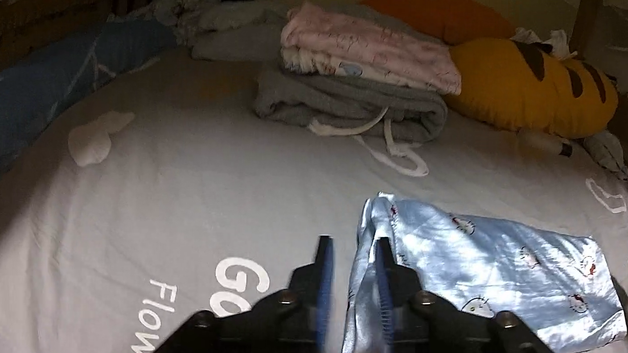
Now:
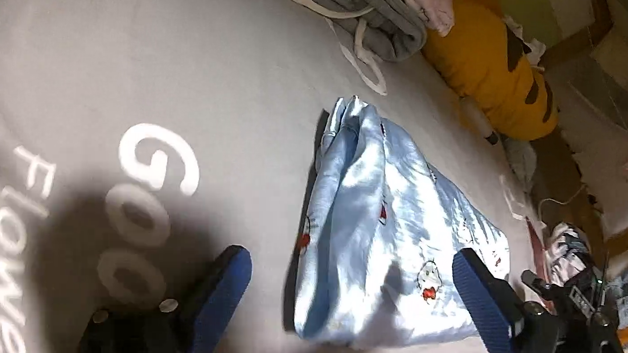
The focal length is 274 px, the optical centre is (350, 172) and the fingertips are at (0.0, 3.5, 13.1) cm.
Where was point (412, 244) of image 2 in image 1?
[446, 290]
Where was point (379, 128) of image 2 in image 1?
[389, 212]
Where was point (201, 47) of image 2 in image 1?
[256, 200]
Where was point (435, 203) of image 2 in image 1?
[470, 249]
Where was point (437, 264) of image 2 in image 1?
[485, 299]
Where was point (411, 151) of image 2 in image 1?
[432, 216]
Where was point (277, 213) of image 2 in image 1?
[330, 293]
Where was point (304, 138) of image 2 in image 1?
[348, 239]
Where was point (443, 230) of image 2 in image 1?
[485, 267]
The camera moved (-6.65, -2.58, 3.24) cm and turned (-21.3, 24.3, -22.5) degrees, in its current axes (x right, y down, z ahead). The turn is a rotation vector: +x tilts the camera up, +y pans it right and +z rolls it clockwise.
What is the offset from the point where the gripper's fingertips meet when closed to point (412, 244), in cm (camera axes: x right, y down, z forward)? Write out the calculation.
Match in image 1: (446, 290)
Lens distortion: noticeable, but triangulation still works here
With the camera's turn undone = (446, 290) rotated by (21.3, -24.3, 22.5) degrees = (297, 184)
Parallax in x = 297 - 412 = -115 px
Pixels from centre = 297 - 350 = -53 px
Depth = (focal length * move right - pixels from centre * move ahead) / parallax = (274 * (-6.65) - (-53) * 3.24) / (-115) = (-1822.1 - (-171.72)) / (-115) = -1650.38 / (-115) = 14.4 cm
Right of the camera ~ 3.4 cm
Down from the camera ~ 3.9 cm
Offset = (right, down, depth) - fingertips = (3.4, 3.9, 14.4) - (0.0, 3.5, 13.1) = (3.4, 0.4, 1.3) cm
Between the fingers? maybe
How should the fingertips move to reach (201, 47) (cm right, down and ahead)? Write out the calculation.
Match in image 1: (256, 200)
Lens distortion: too large to triangulate
Depth ~ 12.7 cm
Right of the camera ~ -8.5 cm
Down from the camera ~ -7.1 cm
Offset = (right, down, depth) - fingertips = (-8.5, -7.1, 12.7) - (0.0, 3.5, 13.1) = (-8.5, -10.6, -0.4) cm
Between the fingers? no
